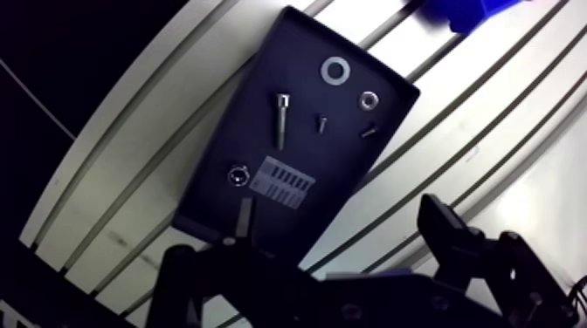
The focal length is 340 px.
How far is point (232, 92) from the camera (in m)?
0.27
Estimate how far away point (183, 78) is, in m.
0.26
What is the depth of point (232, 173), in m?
0.29
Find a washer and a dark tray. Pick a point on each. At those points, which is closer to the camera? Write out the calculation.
Washer: pixel (334, 60), depth ≈ 25.4 cm
Dark tray: pixel (307, 177), depth ≈ 30.0 cm
Compare the depths: 25.4 < 30.0
Closer to the camera: washer
